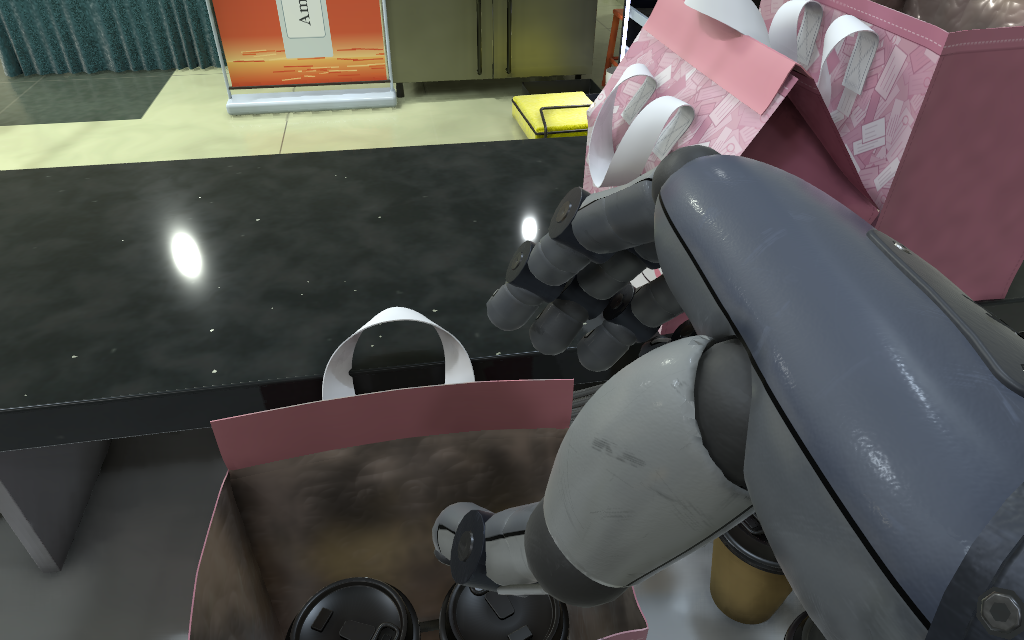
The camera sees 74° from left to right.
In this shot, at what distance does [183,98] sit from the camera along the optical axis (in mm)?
4047

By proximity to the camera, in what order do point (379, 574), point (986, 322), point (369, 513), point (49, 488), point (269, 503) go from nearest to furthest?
point (986, 322) < point (269, 503) < point (369, 513) < point (379, 574) < point (49, 488)

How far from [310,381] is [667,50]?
40.7 cm

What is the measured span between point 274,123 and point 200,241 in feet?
11.152

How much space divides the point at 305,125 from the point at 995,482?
3991 millimetres

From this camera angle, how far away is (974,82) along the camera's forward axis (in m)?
0.467

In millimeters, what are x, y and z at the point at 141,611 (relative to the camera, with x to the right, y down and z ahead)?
(-331, 261, 604)

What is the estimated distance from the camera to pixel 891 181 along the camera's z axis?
498mm

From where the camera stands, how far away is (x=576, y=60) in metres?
4.094

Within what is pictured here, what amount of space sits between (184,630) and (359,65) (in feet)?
12.273

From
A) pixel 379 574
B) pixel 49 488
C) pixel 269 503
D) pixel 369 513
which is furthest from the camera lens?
pixel 49 488

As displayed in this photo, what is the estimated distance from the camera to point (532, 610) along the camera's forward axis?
0.479 m

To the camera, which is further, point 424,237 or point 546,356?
point 424,237

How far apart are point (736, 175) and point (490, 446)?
391 millimetres

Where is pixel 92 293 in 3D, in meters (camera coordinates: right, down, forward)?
(-0.362, -0.023, 0.582)

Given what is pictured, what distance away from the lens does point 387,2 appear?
12.190 feet

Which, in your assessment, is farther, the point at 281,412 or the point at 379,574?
the point at 379,574

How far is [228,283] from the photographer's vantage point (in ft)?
1.959

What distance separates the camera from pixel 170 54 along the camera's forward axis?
444.0 cm

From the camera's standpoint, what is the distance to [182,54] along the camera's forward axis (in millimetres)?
4453

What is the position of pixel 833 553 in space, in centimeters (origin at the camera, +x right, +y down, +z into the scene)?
(3.6, 2.6, 7.5)

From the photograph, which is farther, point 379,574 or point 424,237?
point 424,237

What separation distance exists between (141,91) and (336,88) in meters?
1.177
